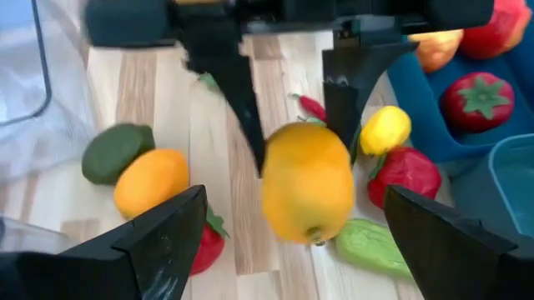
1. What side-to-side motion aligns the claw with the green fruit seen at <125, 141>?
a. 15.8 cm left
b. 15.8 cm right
a
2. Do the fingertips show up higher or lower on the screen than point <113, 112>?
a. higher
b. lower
b
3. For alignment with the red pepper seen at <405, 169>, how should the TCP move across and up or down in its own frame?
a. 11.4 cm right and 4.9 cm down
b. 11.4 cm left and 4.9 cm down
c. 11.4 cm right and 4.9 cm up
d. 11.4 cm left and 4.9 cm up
a
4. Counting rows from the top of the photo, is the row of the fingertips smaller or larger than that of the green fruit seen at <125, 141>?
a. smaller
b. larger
b
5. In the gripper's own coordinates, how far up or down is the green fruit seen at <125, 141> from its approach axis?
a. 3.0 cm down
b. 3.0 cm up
a
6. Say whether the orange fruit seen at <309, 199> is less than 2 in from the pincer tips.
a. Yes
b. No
a
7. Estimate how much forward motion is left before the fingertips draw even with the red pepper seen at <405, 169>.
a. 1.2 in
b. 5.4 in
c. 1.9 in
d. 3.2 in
b
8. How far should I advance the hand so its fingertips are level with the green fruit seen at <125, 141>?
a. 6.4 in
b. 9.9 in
a
